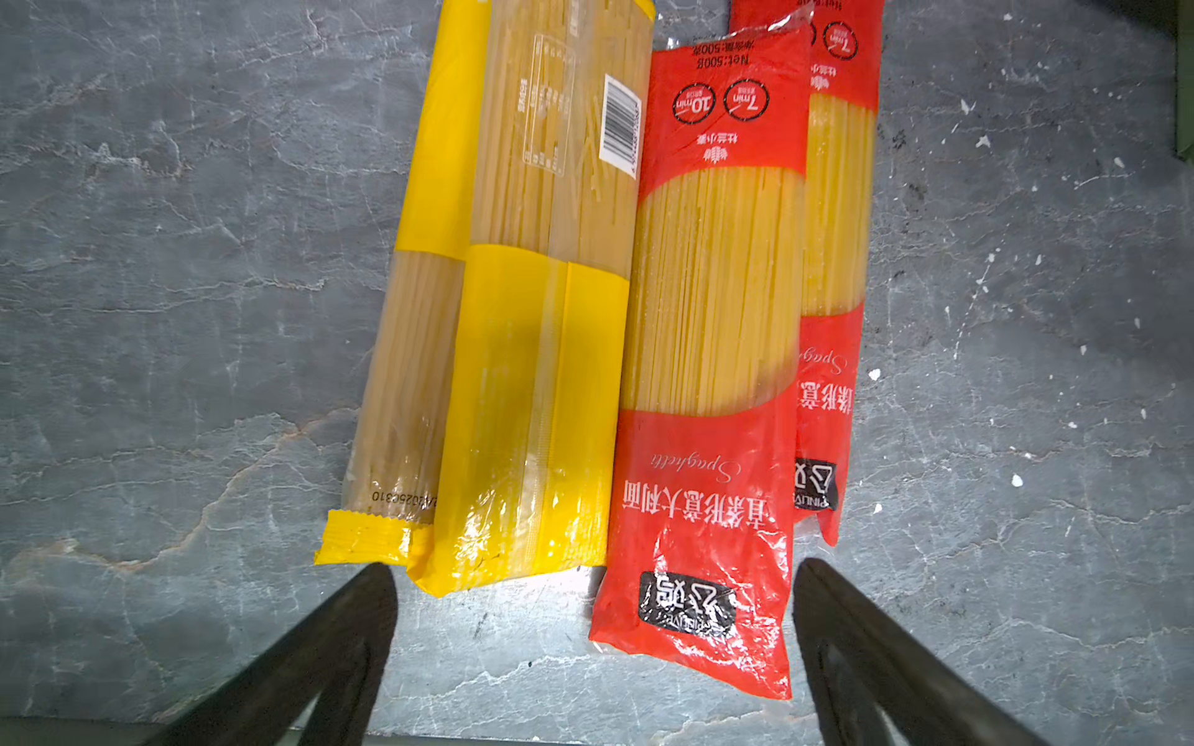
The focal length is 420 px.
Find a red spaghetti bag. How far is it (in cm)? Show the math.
Location: (694, 594)
Edges: (690, 667), (709, 43)
Size in the image = √((709 − 690)² + (667 − 43)²) = 624 px
True size ≈ 27.3 cm
Distance from the camera = focal length × true size / size in the image = 420 × 27.3 / 624 = 18.4 cm
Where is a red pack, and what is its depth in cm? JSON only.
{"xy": [856, 79], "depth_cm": 22.3}
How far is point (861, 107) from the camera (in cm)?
22.3
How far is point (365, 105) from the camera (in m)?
0.21
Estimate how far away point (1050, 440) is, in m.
0.26
